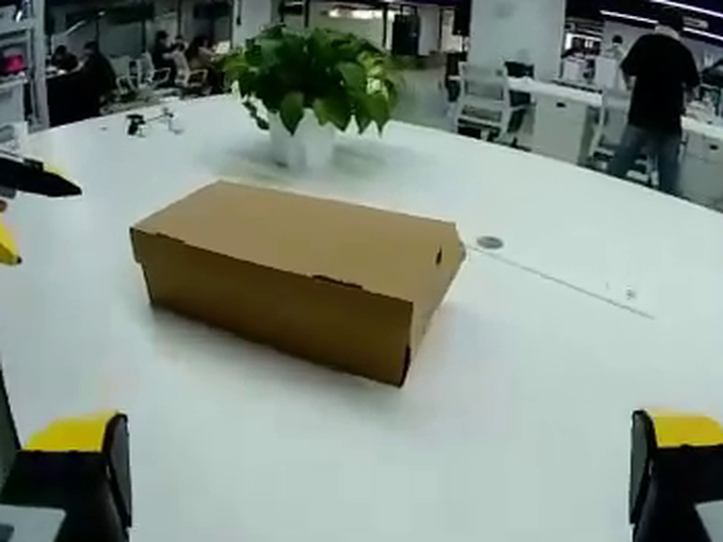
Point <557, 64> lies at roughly 4820 mm from the camera.
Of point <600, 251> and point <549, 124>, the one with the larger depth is point <549, 124>.
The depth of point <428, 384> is 358 mm.
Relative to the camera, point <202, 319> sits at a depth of 419 mm.
